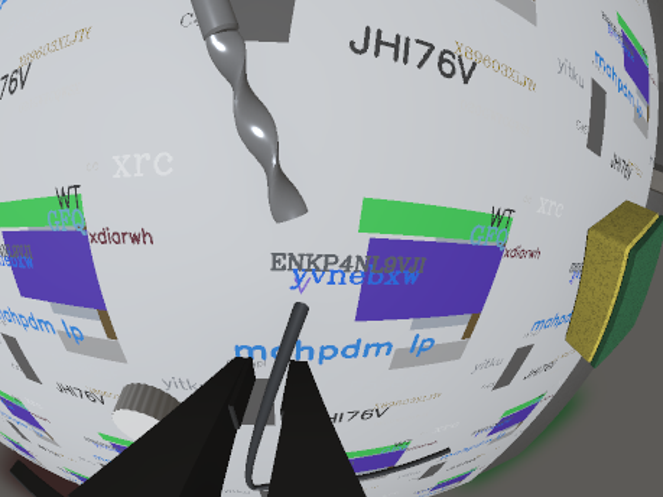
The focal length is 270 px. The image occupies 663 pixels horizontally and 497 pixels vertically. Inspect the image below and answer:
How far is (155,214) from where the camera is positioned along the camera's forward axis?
0.068 m

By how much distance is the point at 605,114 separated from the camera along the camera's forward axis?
0.078 m

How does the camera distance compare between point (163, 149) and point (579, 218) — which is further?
point (579, 218)

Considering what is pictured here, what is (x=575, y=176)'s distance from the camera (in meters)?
0.088

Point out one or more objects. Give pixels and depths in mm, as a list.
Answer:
- cap (142, 408): 81 mm
- sponge (614, 279): 87 mm

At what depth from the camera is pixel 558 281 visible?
0.112 m

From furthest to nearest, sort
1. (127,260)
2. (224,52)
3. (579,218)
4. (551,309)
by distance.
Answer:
(551,309), (579,218), (127,260), (224,52)

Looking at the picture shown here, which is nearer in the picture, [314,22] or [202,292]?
[314,22]

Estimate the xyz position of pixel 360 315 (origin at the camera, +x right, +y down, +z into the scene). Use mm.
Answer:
(10, 24, 94)

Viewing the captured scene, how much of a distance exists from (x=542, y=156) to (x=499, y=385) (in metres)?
0.140

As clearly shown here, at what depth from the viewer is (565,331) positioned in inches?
5.37

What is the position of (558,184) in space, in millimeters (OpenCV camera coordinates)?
(98, -29, 88)

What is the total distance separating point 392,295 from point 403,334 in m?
0.021

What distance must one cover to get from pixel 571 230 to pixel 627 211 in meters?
0.058

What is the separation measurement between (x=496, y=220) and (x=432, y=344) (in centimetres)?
5.8

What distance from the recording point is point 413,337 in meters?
0.103

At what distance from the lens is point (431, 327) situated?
0.103m

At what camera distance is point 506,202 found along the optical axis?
87mm
